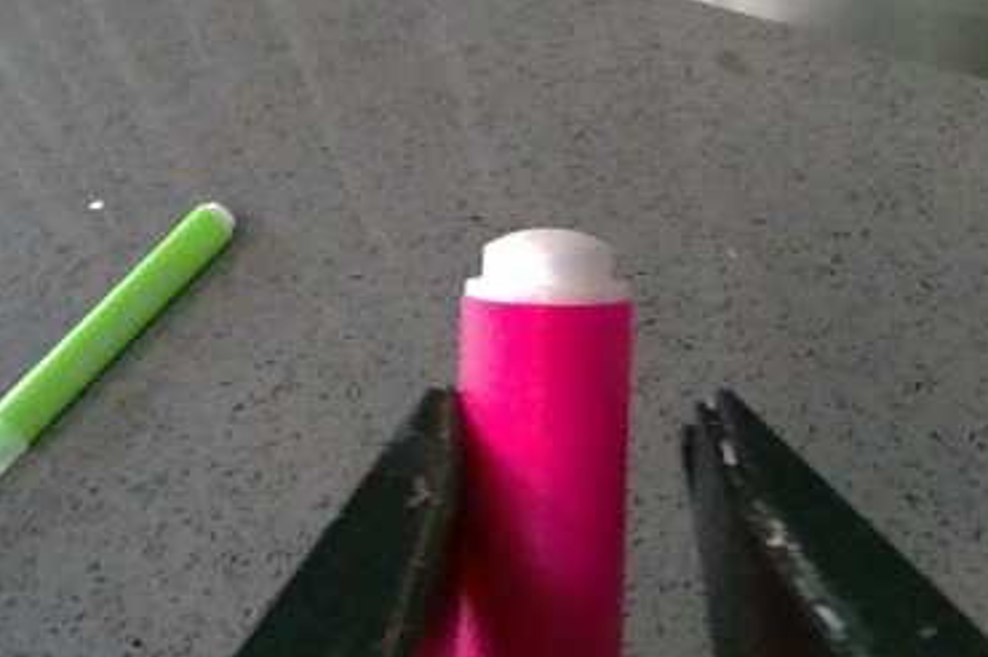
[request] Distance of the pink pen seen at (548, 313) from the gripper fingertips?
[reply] The distance from the fingertips to the pink pen seen at (548, 313) is 17 mm.
